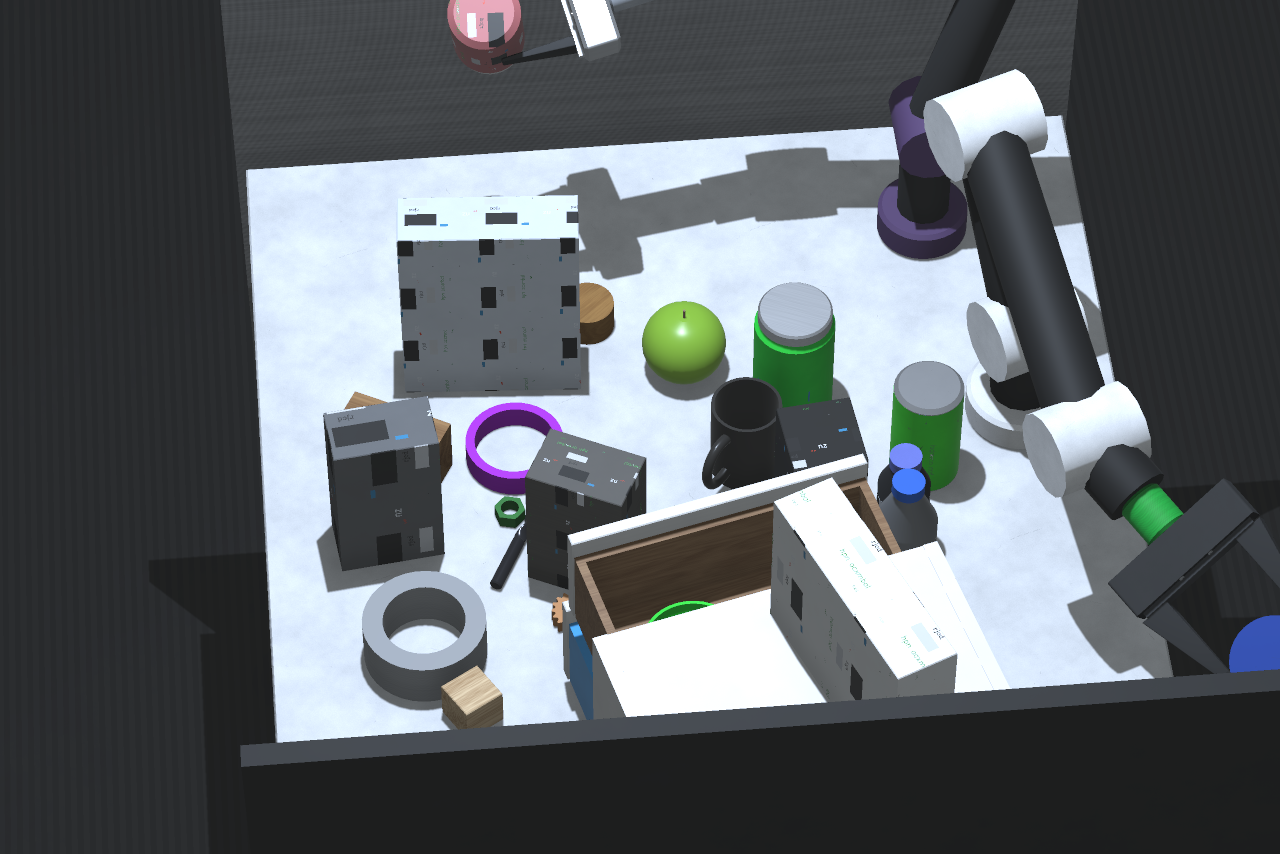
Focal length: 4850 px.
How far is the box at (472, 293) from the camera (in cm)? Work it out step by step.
Actual size ≈ 16.8 cm
Edges: (400, 295), (579, 292)
Apparent size = √((579 − 400)² + (295 − 292)²) = 179 px
Depth = focal length × actual size / apparent size = 4850 × 16.8 / 179 = 455.2 cm
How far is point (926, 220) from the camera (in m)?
4.75
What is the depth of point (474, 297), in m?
4.56
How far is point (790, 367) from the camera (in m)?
4.56
